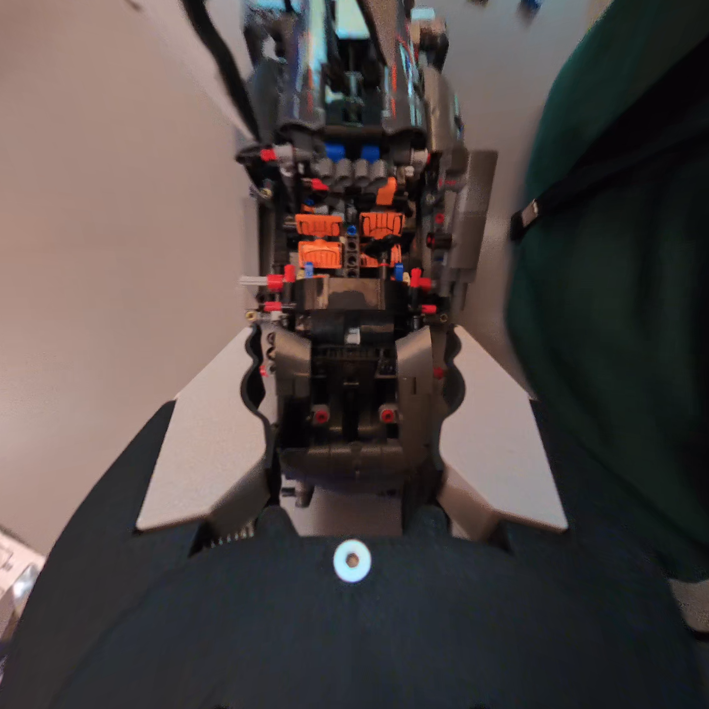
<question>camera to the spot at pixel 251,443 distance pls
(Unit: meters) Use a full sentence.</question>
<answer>The estimated depth of the spot at pixel 251,443 from the camera is 0.074 meters.</answer>
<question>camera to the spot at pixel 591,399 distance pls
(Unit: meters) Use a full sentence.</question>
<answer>The estimated depth of the spot at pixel 591,399 from the camera is 0.151 meters.</answer>
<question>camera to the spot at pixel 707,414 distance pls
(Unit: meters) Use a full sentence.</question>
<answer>The estimated depth of the spot at pixel 707,414 from the camera is 0.114 meters.</answer>
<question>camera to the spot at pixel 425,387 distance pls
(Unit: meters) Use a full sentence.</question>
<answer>The estimated depth of the spot at pixel 425,387 from the camera is 0.133 meters.</answer>
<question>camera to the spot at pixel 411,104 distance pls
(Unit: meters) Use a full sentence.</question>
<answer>The estimated depth of the spot at pixel 411,104 from the camera is 0.132 meters.</answer>
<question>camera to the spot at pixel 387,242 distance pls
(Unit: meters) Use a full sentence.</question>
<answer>The estimated depth of the spot at pixel 387,242 from the camera is 0.154 meters.</answer>
